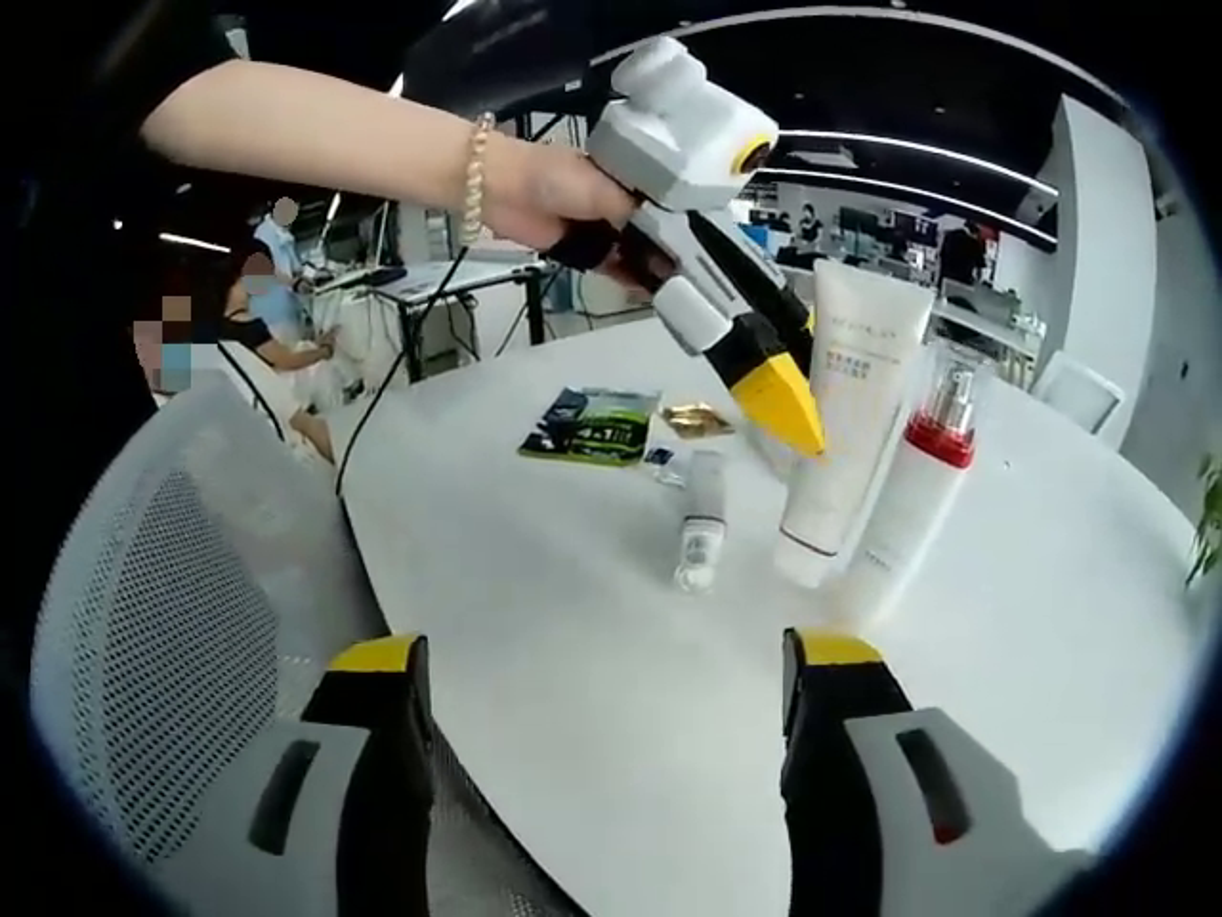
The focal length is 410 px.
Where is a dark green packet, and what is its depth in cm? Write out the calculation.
Position in the image: (596, 425)
Endpoints: (540, 420), (649, 432)
Apparent span = sqrt((649 - 540)**2 + (432 - 420)**2) = 110 px
Physical span ~ 11.7 cm
Distance from the camera = focal length * physical span / apparent span = 410 * 11.7 / 110 = 43.6 cm
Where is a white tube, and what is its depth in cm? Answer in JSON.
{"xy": [850, 421], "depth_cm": 17.5}
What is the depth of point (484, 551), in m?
0.270
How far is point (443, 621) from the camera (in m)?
0.219
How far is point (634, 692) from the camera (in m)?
0.182
